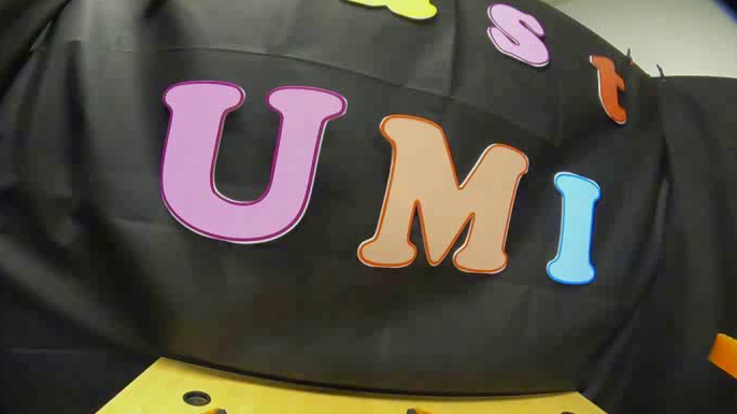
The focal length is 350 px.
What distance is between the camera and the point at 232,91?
62.5 cm

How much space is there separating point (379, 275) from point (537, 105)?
0.583 meters

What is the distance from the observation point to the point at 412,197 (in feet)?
2.193

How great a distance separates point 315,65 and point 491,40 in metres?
0.439

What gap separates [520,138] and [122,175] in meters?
0.844

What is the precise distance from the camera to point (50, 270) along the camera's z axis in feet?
1.704

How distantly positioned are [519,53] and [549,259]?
1.878 ft

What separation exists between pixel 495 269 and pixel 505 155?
0.898 ft

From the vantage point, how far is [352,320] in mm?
671

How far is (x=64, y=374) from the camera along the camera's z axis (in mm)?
458

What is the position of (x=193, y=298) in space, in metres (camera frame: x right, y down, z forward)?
(-0.352, 0.201, 0.603)

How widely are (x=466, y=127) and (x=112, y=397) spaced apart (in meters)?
1.039

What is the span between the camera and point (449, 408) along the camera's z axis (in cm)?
64.8

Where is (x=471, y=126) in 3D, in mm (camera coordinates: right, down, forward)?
(219, -198, 691)

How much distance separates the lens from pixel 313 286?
0.654 meters

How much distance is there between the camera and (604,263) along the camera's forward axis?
686 millimetres

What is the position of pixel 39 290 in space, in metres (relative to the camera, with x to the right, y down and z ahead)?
(-0.743, 0.175, 0.492)

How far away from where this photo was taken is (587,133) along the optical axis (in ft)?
2.320
